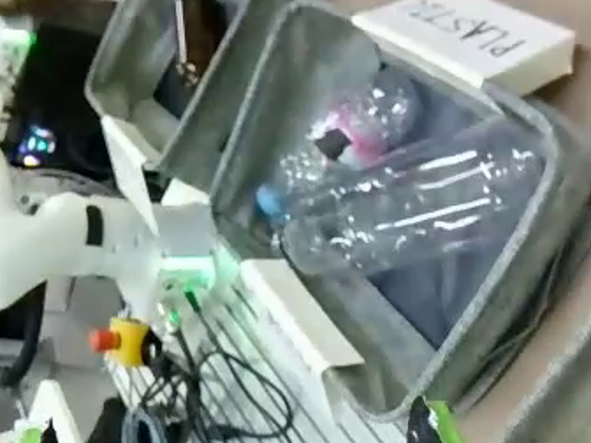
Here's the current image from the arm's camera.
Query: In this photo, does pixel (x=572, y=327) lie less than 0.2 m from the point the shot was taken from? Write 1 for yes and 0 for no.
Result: 0
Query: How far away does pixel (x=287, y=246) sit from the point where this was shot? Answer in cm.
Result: Approx. 53.2 cm.
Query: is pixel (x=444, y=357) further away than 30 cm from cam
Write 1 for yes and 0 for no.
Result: 1
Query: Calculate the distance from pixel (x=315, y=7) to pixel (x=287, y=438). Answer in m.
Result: Approx. 0.535 m.
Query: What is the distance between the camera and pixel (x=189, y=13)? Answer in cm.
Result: Approx. 72.9 cm.
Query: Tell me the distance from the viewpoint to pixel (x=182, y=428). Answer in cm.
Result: Approx. 92.6 cm.
